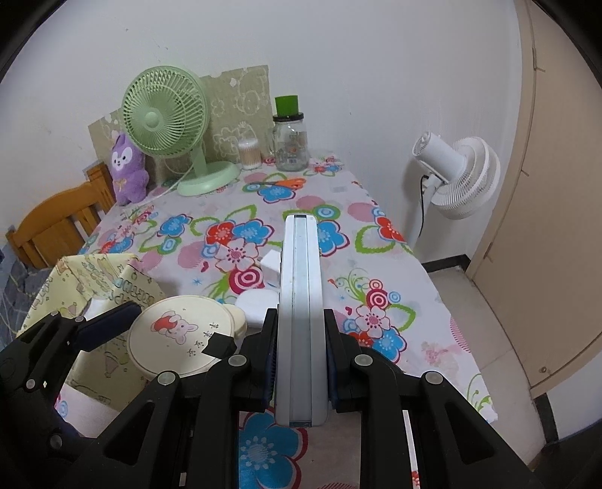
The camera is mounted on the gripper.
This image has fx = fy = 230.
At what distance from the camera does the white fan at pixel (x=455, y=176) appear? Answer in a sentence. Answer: The image puts the white fan at pixel (x=455, y=176) at a depth of 53 centimetres.
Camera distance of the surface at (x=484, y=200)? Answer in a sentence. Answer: Measured from the camera, the surface at (x=484, y=200) is 46 centimetres away.
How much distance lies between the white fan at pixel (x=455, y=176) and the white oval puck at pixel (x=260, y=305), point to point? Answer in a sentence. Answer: The direct distance between the white fan at pixel (x=455, y=176) and the white oval puck at pixel (x=260, y=305) works out to 65 centimetres.
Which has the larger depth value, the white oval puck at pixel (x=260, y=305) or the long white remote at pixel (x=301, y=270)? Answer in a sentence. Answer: In terms of distance to the camera, between the white oval puck at pixel (x=260, y=305) and the long white remote at pixel (x=301, y=270) the larger belongs to the white oval puck.
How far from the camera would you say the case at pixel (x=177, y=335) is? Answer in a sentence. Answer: Looking through the camera, the case at pixel (x=177, y=335) is about 12 centimetres away.
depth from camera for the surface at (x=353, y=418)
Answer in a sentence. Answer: The range from the camera to the surface at (x=353, y=418) is 16 centimetres.
